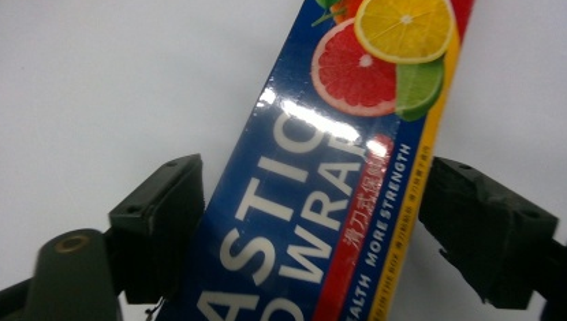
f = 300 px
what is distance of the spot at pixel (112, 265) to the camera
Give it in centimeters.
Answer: 6.3 cm.
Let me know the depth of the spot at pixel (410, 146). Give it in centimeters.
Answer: 7.4 cm.
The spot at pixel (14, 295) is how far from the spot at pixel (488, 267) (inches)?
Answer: 4.0 in.
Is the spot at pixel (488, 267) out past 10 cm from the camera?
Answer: No.
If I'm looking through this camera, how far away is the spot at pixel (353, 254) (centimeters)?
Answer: 6.8 cm.
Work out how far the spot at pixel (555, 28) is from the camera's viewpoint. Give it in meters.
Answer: 0.143 m.
